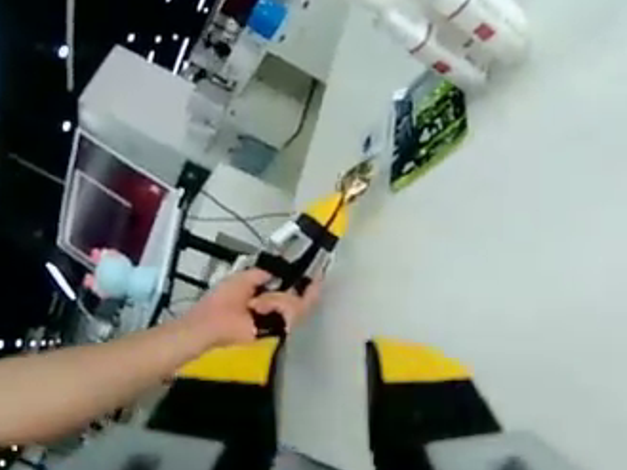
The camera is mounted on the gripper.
Q: how far away is the surface at x=233, y=101 from the camera in this shot
[meters]
A: 3.72m, roughly.
Q: How far off is the surface at x=124, y=86 from whoever took this picture? [meters]
A: That's 4.26m.
Q: i need the depth for the surface at x=626, y=10
[meters]
A: 0.18m.
Q: Tell me the distance from the viewpoint to the surface at x=182, y=145. [meters]
A: 4.36m from the camera.
Q: Which is the closer of the two, the surface at x=0, y=80 or the surface at x=464, y=177?
A: Pretty sure it's the surface at x=464, y=177.
Q: Depth reading at the surface at x=290, y=267? [meters]
A: 0.42m or so.
Q: What's the as-the-crow-flies distance from the surface at x=233, y=101 to the surface at x=0, y=80? [meters]
A: Estimated: 2.32m.
